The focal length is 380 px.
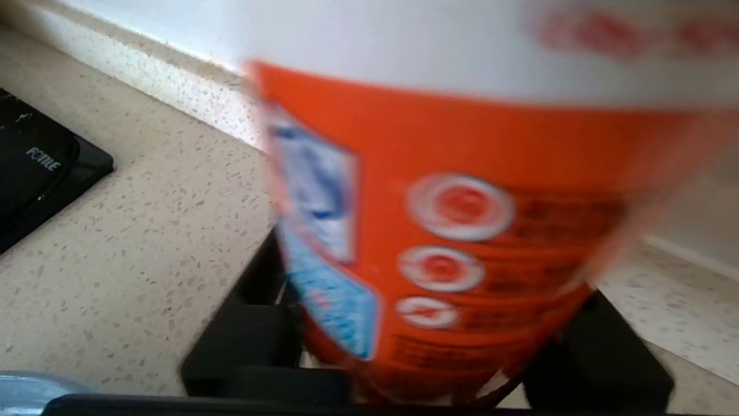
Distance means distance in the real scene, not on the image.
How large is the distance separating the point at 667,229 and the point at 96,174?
29.1 centimetres

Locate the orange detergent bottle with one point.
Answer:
(462,174)

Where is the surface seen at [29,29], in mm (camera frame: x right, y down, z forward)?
(-294, -158, 322)

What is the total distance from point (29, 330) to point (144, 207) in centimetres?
7.6

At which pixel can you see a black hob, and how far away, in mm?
[34,174], 220 mm

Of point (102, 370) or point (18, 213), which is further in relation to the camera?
point (18, 213)

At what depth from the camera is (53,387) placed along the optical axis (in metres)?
0.133

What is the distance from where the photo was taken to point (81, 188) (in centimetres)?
21.6

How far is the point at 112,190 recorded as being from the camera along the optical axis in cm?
21.9

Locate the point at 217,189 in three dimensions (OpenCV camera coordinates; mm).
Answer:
(-89, -13, 218)

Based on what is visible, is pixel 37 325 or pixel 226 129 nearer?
pixel 37 325

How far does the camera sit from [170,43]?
233mm

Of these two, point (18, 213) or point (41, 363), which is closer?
point (41, 363)

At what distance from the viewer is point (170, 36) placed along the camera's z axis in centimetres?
23.0

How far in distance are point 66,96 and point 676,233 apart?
38.1 cm

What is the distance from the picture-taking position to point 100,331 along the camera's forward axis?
0.551ft

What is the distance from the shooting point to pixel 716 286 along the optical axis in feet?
0.480

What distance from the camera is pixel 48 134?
0.790ft

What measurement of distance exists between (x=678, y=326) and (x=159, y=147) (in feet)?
0.969
